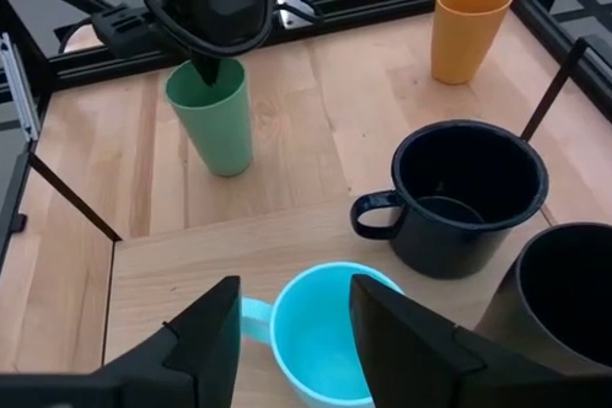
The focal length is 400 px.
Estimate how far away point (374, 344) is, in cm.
8.7
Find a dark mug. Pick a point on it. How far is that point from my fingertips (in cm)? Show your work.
Where the fingertips would meet: pixel (294, 291), depth ≈ 10.9 cm
Dark mug: pixel (468, 171), depth ≈ 33.2 cm
Forward = object depth − fingertip depth = 33.2 − 10.9 = 22.3 cm
Right of the fingertips ≈ 16.9 cm
Down from the fingertips ≈ -6.2 cm
Distance = √(forward² + right² + down²) = √(22.3² + 16.9² + (-6.2)²) = 28.7 cm
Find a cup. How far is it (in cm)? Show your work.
Position in the image: (225, 155)
Edge pixels: (181, 121), (248, 115)
Span in the image = √((248 − 181)² + (121 − 115)²) = 67 px
True span ≈ 7.0 cm
Depth = focal length × true span / span in the image = 400 × 7.0 / 67 = 41.8 cm
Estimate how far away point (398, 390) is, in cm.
7.7
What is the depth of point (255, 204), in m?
0.461
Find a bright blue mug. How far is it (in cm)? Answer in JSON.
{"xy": [301, 326], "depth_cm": 28.1}
